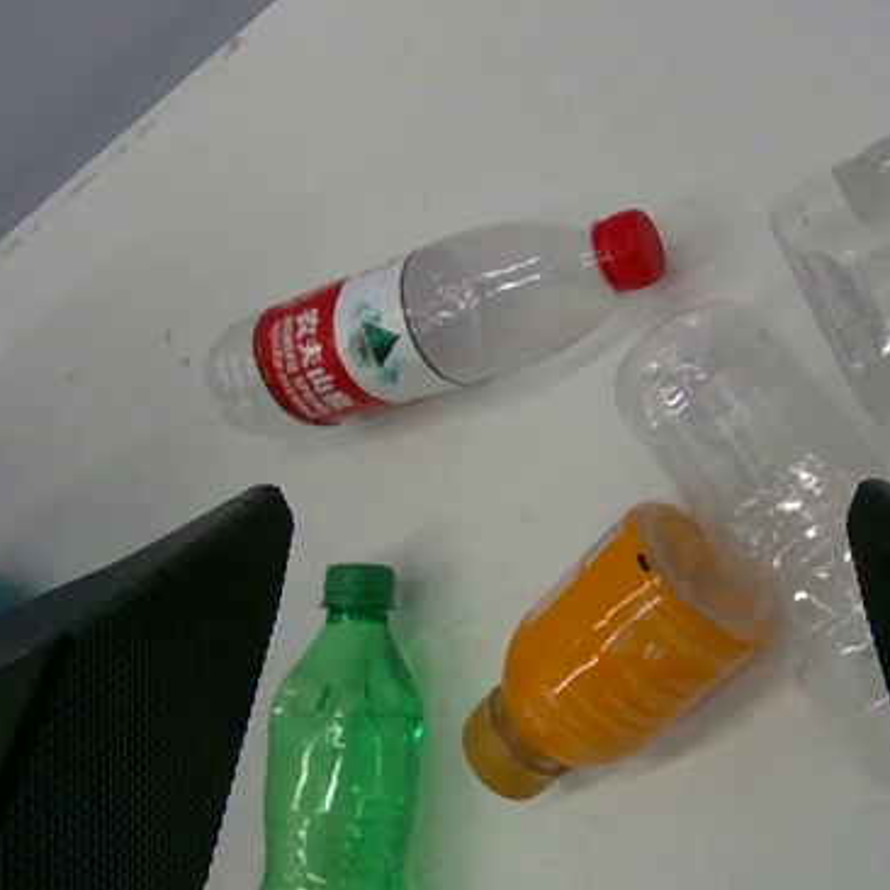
In image coordinates where y increases downward, which object has the bigger y value: the orange bottle seen at [609, 652] or the red-label bottle seen at [417, 319]?
=> The orange bottle.
Swiping the red-label bottle seen at [417, 319] toward the gripper: left or right, from the camera's view?
=> Right.
Sorting by position in the frame with the highest in the image listed first, which of the green bottle seen at [336, 762] or the red-label bottle seen at [417, 319] comes first?
=> The red-label bottle.
In the camera image, does the green bottle seen at [336, 762] fail to be on the gripper's left?
=> No.
If something were placed exactly halfway between the orange bottle seen at [609, 652] and the red-label bottle seen at [417, 319], would it appear to the left of the orange bottle seen at [609, 652]?
=> Yes.
Someone behind the camera is looking at the green bottle seen at [336, 762]. Which way should they turn their head to see the orange bottle seen at [609, 652], right or left?
=> Right.
